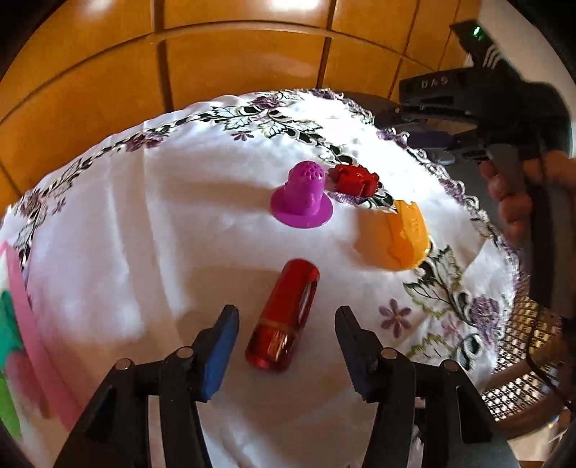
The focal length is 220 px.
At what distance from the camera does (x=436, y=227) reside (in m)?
0.20

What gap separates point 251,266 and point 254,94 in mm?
354

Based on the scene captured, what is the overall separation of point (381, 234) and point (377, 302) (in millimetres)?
68

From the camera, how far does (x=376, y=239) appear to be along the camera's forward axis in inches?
7.21

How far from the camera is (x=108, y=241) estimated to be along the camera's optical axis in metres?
0.15

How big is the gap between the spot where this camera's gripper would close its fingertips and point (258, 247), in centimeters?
5.6

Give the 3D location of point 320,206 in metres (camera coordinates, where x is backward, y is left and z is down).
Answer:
(-0.195, -0.031, -0.041)

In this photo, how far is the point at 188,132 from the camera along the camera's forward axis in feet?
0.81

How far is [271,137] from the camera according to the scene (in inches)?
10.06

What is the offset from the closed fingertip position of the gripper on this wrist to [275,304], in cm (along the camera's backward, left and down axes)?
(1.3, 0.6, -0.6)

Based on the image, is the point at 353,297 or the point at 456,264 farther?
the point at 456,264

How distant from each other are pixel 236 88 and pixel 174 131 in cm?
21.8

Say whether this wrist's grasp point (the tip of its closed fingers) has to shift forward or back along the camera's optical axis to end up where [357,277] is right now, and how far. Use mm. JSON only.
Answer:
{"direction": "forward", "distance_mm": 30}

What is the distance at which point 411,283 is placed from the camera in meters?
0.16

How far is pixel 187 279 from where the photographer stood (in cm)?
14.2

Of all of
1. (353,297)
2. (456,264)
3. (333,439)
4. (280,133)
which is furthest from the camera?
(280,133)

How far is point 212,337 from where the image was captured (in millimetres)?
84

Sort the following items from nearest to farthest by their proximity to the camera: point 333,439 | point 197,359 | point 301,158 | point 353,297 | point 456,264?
point 197,359 < point 333,439 < point 353,297 < point 456,264 < point 301,158

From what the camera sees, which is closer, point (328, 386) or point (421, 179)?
point (328, 386)

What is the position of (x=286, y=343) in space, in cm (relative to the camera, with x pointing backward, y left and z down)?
(-10.7, 0.0, 4.7)

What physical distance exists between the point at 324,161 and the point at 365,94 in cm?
42.7

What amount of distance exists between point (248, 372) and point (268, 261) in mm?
79

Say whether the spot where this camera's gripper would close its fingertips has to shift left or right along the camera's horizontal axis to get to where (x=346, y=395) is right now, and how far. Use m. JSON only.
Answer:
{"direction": "right", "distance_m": 0.037}

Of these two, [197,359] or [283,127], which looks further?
[283,127]

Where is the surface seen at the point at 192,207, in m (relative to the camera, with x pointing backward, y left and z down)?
(-0.178, 0.082, -0.038)

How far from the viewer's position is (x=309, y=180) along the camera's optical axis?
162 millimetres

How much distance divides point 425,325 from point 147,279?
8.32 inches
